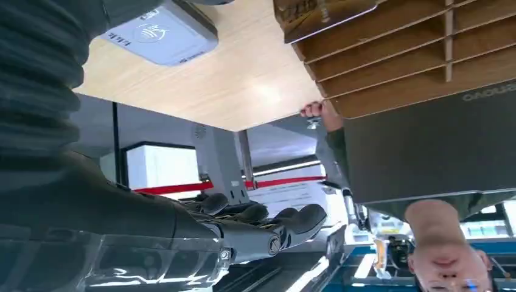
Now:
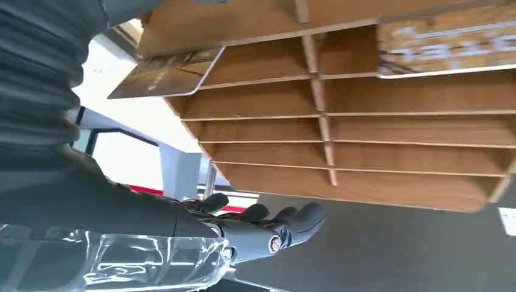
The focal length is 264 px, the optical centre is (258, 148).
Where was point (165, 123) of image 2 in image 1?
[222, 104]
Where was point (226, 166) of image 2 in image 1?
[336, 100]
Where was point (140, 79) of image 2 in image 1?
[304, 21]
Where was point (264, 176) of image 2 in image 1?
[375, 97]
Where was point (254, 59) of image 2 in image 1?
out of view
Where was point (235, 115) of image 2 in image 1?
[362, 39]
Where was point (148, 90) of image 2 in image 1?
[323, 23]
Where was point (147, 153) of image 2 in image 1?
[177, 154]
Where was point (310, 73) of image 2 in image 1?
out of view
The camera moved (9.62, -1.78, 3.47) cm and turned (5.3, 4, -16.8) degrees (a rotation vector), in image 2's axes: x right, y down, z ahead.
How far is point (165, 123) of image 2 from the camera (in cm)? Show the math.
In image 1: (222, 104)
Lens distortion: small
With the camera's turn undone = (222, 104) rotated by (-5.3, -4, 16.8) degrees = (215, 117)
Disparity in x = 215 − 165 = 50 px
Pixels from centre = 215 − 258 = -43 px
Depth = (focal length × move right − pixels from centre × move ahead) / disparity = (264 × 9.62 − (-43) × 3.47) / 50 = (2539.68 − (-149.21)) / 50 = 2688.89 / 50 = 53.8 cm
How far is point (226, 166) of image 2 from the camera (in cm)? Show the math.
In image 1: (336, 100)
Lens distortion: small
With the camera's turn undone = (336, 100) rotated by (-5.3, -4, 16.8) degrees = (323, 146)
Disparity in x = 323 − 226 = 97 px
Pixels from centre = 323 − 258 = 65 px
Depth = (focal length × move right − pixels from centre × move ahead) / disparity = (264 × 9.62 − 65 × 3.47) / 97 = (2539.68 − 225.55) / 97 = 2314.13 / 97 = 23.9 cm
